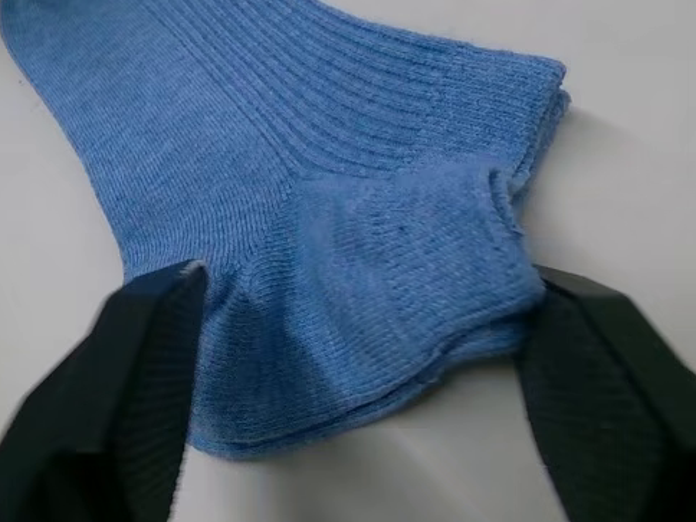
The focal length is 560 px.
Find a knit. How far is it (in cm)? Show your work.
Pixel: (340, 160)
Edge pixels: (104, 210), (464, 43)
Span in the image = sqrt((464 - 104)**2 + (210 - 43)**2) = 397 px
True span ~ 9.5 cm
Depth = focal length * true span / span in the image = 560 * 9.5 / 397 = 13.4 cm
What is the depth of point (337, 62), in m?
0.135
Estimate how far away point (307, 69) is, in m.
0.139
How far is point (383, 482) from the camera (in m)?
0.096
